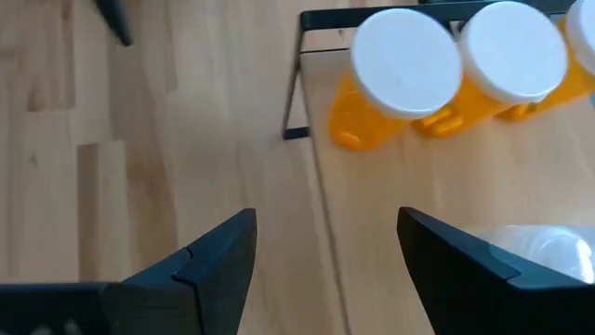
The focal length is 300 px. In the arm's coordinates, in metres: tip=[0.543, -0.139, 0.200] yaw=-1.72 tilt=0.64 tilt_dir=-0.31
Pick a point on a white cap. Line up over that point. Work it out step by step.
White cap: at (405, 60)
Spot straight below the gripper: (290, 240)
Error right in the picture ≈ 0.026 m
Error up in the picture ≈ 0.060 m
Picture right, in the arm's axes = (cos(yaw), sin(yaw)) = (cos(-1.72), sin(-1.72)) = (-0.149, -0.989)
Picture up, in the arm's axes = (-sin(yaw), cos(yaw)) = (0.989, -0.149)
Move = error right × picture right + error up × picture up = 0.026 × (-0.149, -0.989) + 0.060 × (0.989, -0.149) = (0.055, -0.035) m
Target = tip + move = (0.543, -0.139) + (0.055, -0.035) = (0.598, -0.174) m
Distance to move = √(0.055² + (-0.035)²) = 0.065 m
Lined up to begin with (within 0.02 m)? 0.065 ≥ 0.02, so no
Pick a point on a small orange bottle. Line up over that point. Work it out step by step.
Small orange bottle: at (577, 24)
Spot straight below the gripper: (290, 240)
Error right in the picture ≈ 0.109 m
Error up in the picture ≈ 0.086 m
Picture right, in the arm's axes = (cos(yaw), sin(yaw)) = (cos(-1.72), sin(-1.72)) = (-0.149, -0.989)
Picture up, in the arm's axes = (-sin(yaw), cos(yaw)) = (0.989, -0.149)
Move = error right × picture right + error up × picture up = 0.109 × (-0.149, -0.989) + 0.086 × (0.989, -0.149) = (0.069, -0.121) m
Target = tip + move = (0.543, -0.139) + (0.069, -0.121) = (0.612, -0.260) m
Distance to move = √(0.069² + (-0.121)²) = 0.139 m
Lined up to begin with (within 0.02 m)? 0.139 ≥ 0.02, so no
